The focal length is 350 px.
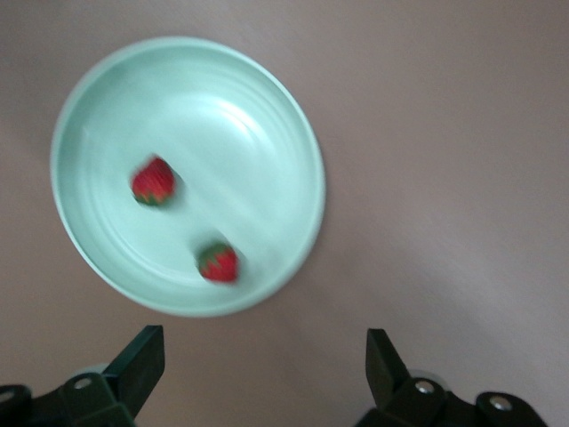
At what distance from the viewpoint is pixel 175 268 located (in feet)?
0.92

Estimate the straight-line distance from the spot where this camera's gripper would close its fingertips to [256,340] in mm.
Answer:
144

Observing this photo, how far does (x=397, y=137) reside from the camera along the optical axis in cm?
26.2

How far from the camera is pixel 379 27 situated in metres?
0.25

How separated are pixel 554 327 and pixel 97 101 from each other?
1.325 ft

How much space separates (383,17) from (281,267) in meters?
0.20

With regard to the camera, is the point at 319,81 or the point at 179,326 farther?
the point at 179,326

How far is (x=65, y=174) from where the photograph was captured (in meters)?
0.26

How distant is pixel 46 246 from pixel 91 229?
5.8cm

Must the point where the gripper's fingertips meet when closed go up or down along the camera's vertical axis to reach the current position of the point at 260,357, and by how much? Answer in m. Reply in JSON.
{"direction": "down", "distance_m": 0.061}

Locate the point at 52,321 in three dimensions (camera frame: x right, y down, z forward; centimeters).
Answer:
(-21.0, 9.3, 30.6)

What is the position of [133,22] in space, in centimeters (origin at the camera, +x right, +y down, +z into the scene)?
(-11.4, -14.5, 25.4)

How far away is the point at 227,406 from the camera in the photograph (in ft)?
1.03

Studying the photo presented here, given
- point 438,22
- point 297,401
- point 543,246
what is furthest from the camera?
point 297,401

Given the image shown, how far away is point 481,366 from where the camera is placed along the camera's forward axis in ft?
0.97

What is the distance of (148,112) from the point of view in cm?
25.8

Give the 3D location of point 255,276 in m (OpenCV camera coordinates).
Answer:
(-0.025, 0.046, 0.271)

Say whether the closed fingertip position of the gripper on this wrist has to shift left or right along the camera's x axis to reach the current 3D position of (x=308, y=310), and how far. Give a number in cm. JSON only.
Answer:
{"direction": "right", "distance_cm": 2.9}

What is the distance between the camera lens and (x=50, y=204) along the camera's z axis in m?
0.28

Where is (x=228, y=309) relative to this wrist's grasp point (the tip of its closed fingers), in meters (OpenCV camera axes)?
(-0.036, 0.009, 0.103)

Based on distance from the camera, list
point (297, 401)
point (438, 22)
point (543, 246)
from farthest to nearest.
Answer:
1. point (297, 401)
2. point (543, 246)
3. point (438, 22)

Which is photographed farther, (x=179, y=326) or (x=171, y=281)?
(x=179, y=326)

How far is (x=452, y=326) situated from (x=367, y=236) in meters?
0.11

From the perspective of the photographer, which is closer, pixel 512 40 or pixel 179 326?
pixel 512 40

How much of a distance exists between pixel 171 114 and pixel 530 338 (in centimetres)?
34.5

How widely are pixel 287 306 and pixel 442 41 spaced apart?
0.775ft

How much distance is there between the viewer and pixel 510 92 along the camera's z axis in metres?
0.25
